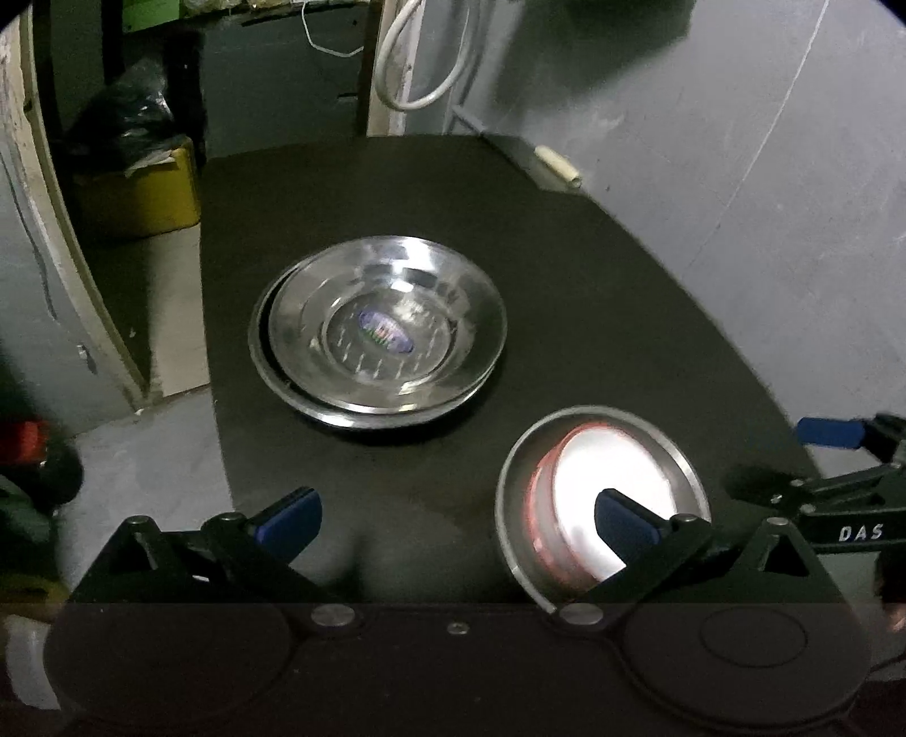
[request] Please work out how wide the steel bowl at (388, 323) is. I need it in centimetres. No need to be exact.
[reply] 16
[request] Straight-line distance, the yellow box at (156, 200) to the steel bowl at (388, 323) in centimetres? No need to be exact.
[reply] 161
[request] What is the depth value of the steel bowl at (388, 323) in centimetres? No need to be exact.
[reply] 30
